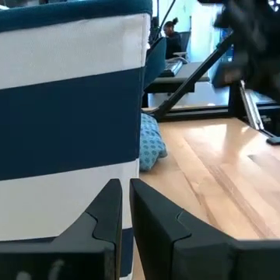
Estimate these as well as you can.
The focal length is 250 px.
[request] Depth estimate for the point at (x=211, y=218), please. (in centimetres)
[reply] Around 37.0 cm.
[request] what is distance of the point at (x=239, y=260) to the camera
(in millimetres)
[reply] Its depth is about 38 mm.
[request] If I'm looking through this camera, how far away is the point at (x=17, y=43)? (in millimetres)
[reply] I'd estimate 130 mm.
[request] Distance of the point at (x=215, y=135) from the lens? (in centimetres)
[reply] That's 66.7 cm.
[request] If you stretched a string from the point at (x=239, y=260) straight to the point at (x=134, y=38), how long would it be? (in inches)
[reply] Somewhere around 5.2 in.
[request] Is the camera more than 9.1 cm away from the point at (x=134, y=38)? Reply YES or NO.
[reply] YES
